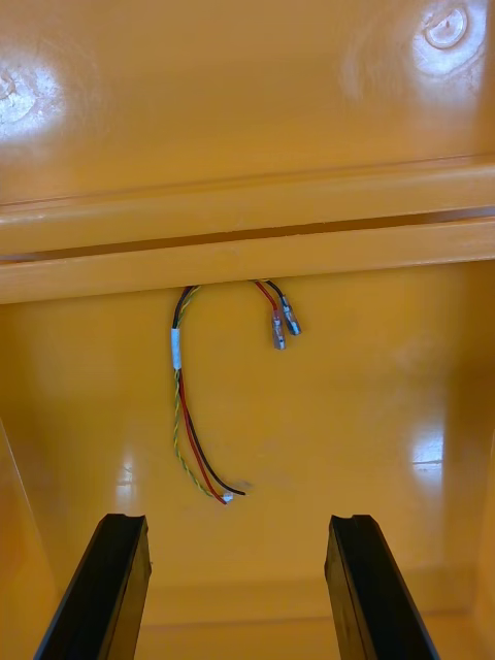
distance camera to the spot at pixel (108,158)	0.198 m
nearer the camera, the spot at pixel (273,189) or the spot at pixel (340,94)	The spot at pixel (273,189)
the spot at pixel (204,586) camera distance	0.288 m
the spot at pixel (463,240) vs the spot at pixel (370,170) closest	The spot at pixel (463,240)
